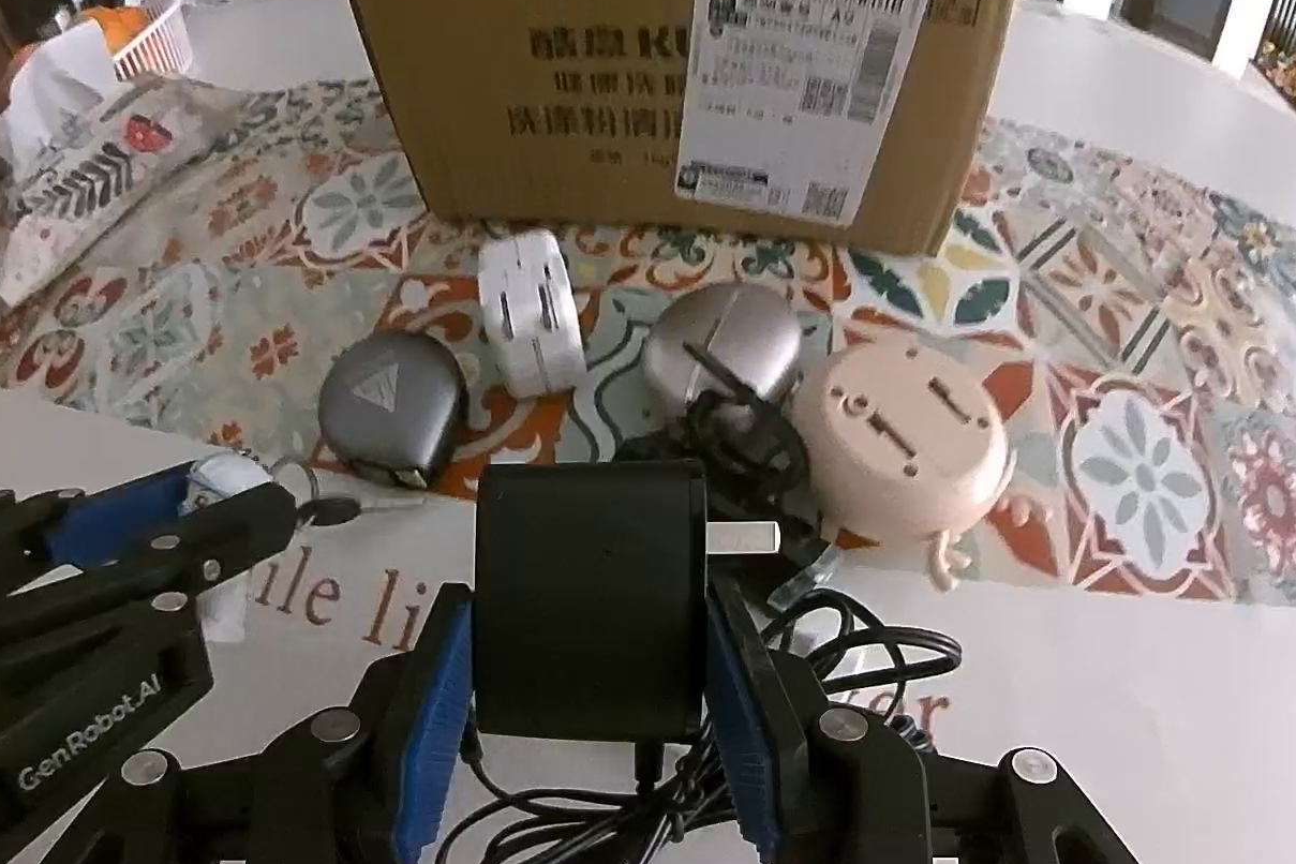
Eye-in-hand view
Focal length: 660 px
Suppose the black power adapter @ <591, 605> and the white plug adapter @ <530, 315> traded spots. Would the black power adapter @ <591, 605> then be farther from the camera than the white plug adapter @ <530, 315>?
yes
If the camera faces along -z, as in OpenGL, which would have the larger z coordinate, the white plug adapter @ <530, 315> or the black power adapter @ <591, 605>?
the black power adapter
